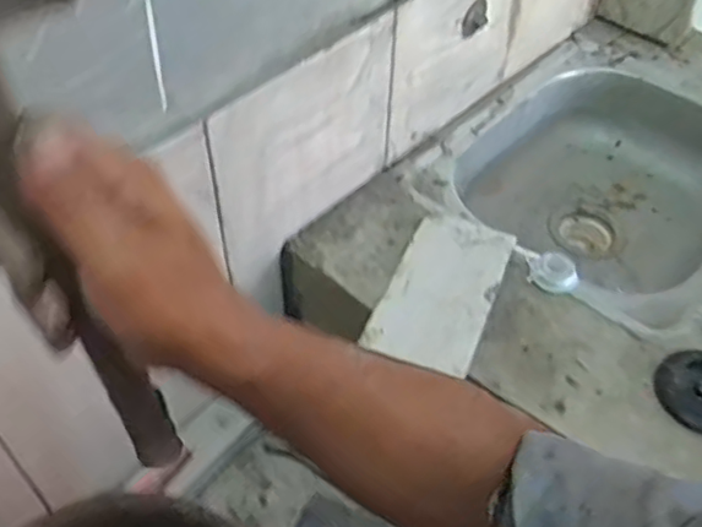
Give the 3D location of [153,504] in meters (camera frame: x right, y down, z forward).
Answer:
(-0.158, 0.193, 0.581)

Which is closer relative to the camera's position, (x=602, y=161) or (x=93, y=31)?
(x=93, y=31)

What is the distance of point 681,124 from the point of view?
1039 millimetres

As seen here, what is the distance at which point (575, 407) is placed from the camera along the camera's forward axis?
2.192 feet

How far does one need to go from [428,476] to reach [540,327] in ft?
1.355

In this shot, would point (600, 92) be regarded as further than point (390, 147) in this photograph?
Yes

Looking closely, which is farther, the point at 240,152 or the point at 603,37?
the point at 603,37

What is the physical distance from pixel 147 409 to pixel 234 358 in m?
0.093

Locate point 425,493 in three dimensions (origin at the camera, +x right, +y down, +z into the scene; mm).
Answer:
(38, 118, 367)

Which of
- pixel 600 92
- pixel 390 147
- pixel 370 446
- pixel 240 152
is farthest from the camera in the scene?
pixel 600 92

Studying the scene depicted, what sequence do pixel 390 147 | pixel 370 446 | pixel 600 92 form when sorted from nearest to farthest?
1. pixel 370 446
2. pixel 390 147
3. pixel 600 92

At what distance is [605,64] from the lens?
3.556ft

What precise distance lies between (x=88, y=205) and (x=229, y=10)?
35.9 centimetres

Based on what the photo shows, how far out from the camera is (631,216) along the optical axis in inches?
40.35

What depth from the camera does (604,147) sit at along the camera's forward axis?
1087 millimetres

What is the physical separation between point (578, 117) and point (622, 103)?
0.220 ft

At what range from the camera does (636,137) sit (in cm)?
107.3

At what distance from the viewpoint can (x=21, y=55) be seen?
0.467m

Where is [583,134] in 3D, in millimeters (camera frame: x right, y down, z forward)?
(357, -198, 1086)

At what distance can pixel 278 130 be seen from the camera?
0.689m

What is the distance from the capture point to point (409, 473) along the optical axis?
36.0 cm

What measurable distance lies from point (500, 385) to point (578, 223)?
17.31 inches

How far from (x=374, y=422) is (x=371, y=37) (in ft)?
1.567
